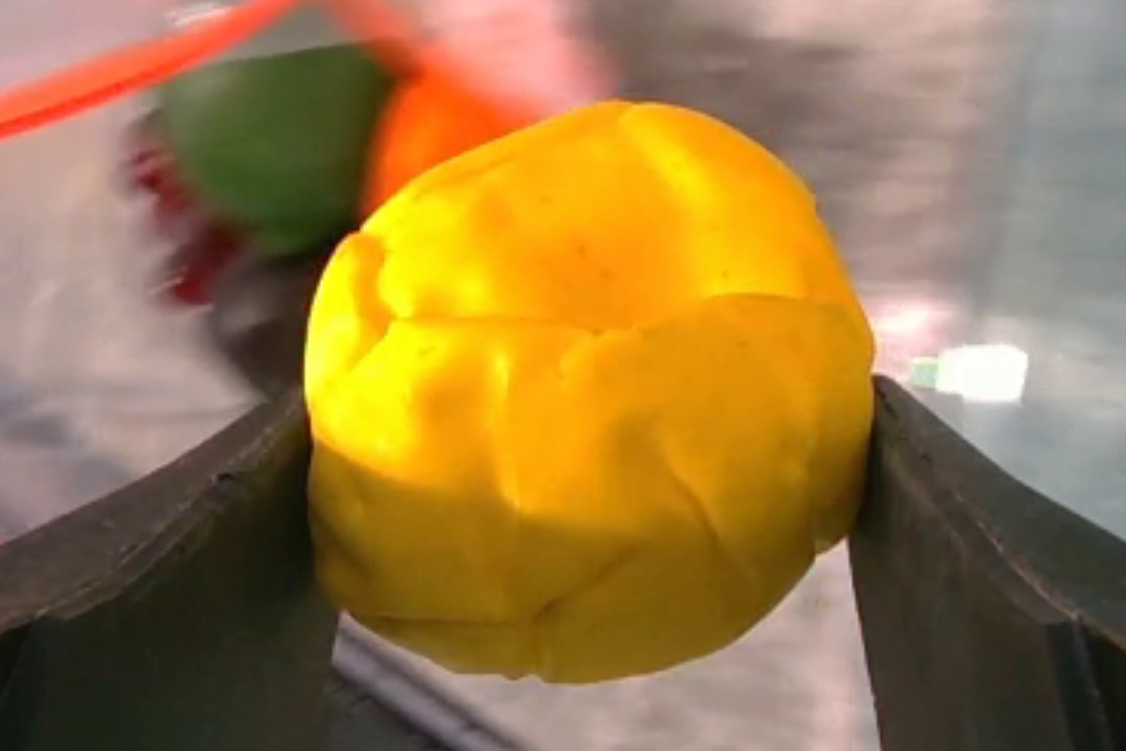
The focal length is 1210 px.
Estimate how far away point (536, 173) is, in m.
0.130
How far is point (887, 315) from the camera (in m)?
0.326
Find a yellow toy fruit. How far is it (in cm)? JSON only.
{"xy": [589, 361], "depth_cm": 11.4}
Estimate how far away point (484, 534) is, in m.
0.111
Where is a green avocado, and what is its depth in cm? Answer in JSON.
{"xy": [266, 133], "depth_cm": 28.9}
